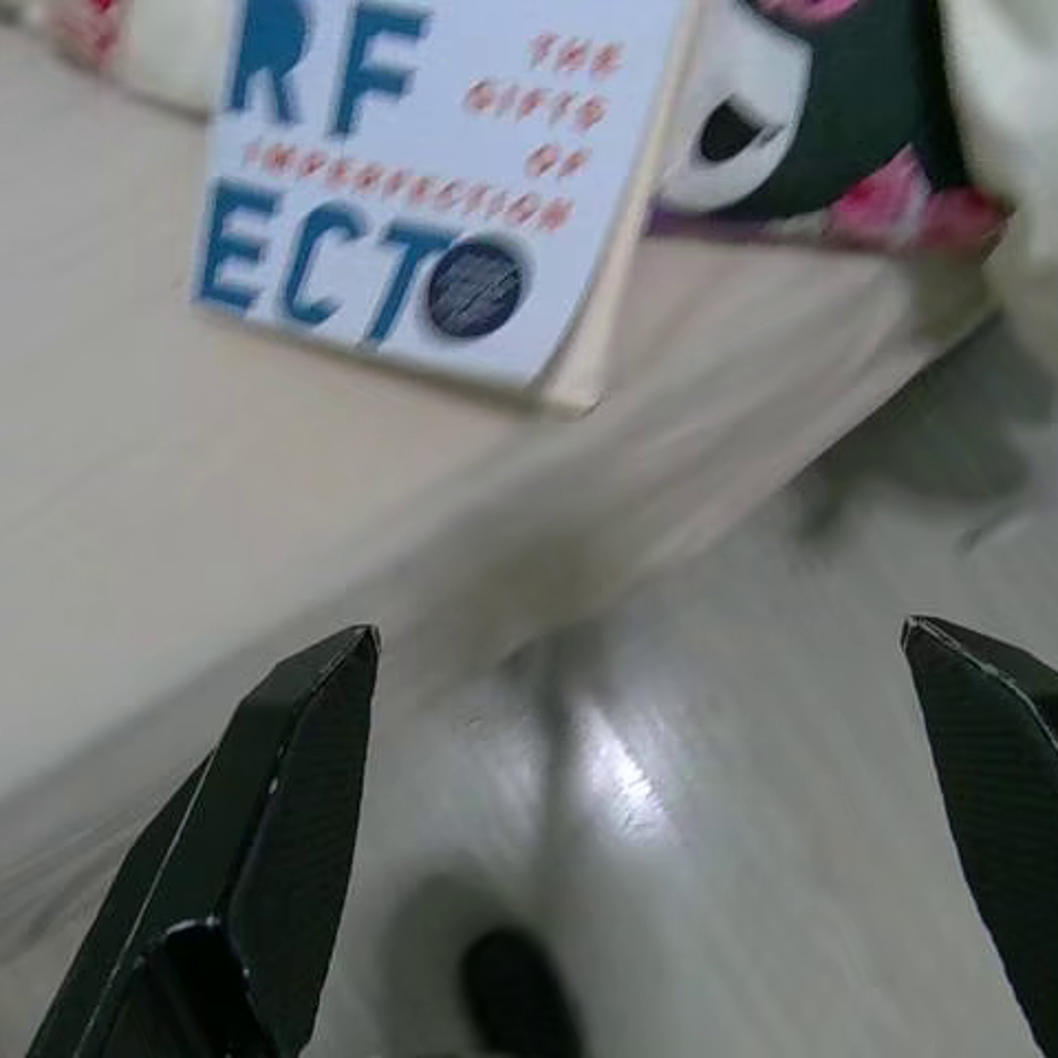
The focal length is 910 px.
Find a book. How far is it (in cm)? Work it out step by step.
Position in the image: (437, 190)
Edge pixels: (220, 100), (647, 212)
Size in pixels = sqrt((647 - 220)^2 + (212 - 100)^2) = 441 px
Physical size ≈ 11.8 cm
Distance from the camera = focal length * physical size / size in pixels = 910 * 11.8 / 441 = 24.3 cm
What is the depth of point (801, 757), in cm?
66.2
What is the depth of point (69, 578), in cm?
25.3
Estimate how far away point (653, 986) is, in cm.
62.9
